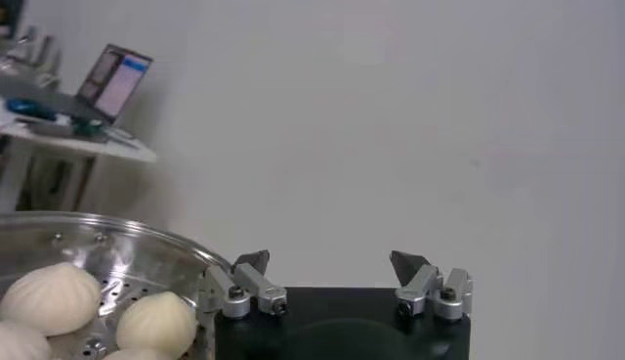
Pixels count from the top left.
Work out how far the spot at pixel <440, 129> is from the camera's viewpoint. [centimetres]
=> 46.2 centimetres
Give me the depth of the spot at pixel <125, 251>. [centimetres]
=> 40.9 centimetres
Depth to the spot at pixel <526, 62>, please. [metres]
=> 0.408 metres
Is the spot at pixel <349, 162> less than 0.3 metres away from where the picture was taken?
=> No
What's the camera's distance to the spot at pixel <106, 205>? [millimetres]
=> 1222 millimetres
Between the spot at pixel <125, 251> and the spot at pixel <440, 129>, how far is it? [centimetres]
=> 46.0 centimetres
